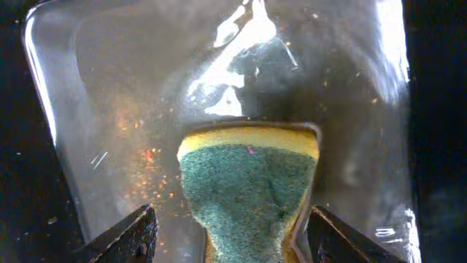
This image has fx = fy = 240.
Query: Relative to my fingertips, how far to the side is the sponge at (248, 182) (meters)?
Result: 0.007 to the right
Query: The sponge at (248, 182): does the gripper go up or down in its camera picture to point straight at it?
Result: up
